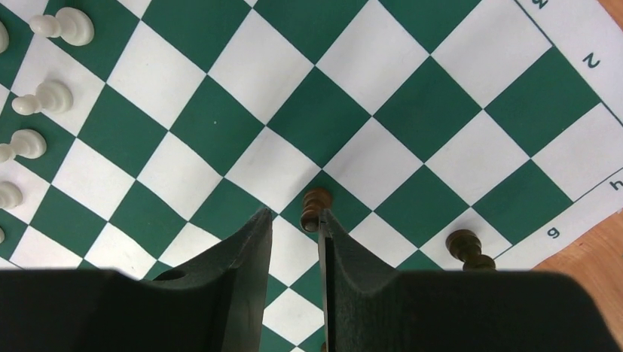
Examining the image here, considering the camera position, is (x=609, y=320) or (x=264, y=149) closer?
(x=264, y=149)

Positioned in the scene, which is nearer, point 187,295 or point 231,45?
point 187,295

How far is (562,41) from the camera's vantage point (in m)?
0.141

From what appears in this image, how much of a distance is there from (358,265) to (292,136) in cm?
9.5

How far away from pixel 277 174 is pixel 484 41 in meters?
0.115

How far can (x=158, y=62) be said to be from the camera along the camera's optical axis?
0.153 m

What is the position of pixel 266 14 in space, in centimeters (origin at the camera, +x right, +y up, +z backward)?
(-2.0, 7.1, -14.2)

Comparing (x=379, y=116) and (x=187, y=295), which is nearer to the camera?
(x=187, y=295)

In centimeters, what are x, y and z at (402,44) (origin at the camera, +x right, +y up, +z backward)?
(4.1, 5.9, -14.4)

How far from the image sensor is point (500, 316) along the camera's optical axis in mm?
31

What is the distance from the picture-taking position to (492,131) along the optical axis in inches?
6.21

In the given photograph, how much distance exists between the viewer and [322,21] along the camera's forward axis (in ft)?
0.467

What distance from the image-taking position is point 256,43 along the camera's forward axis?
147 millimetres

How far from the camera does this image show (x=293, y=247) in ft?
0.626

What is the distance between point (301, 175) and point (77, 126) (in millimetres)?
121

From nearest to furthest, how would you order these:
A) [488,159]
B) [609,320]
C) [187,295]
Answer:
[187,295] < [488,159] < [609,320]

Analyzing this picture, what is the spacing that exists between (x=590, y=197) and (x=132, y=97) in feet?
0.786

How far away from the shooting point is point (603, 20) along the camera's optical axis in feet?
0.450

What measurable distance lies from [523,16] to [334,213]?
12.5cm

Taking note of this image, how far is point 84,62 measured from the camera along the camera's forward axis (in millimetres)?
155

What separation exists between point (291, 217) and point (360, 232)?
0.130ft

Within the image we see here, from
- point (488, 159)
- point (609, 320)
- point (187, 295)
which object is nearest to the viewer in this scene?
point (187, 295)

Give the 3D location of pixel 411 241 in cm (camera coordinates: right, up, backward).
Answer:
(5.7, -3.7, -18.5)
